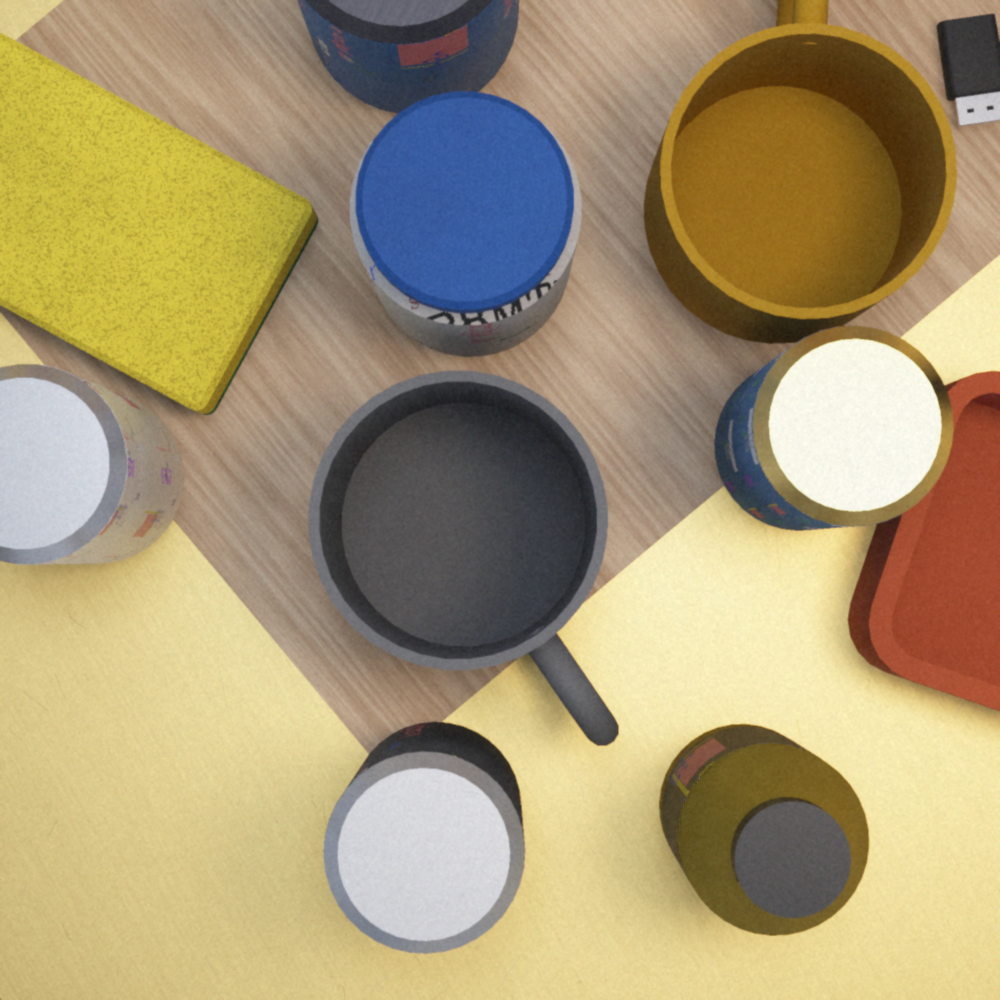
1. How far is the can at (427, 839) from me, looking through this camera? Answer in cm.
~68.9 centimetres.
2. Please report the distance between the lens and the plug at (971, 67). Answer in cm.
~81.8 centimetres.
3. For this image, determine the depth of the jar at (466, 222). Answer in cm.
~68.7 centimetres.
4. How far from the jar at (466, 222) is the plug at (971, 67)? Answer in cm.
~21.2 centimetres.
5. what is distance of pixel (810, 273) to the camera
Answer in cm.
~82.2 centimetres.
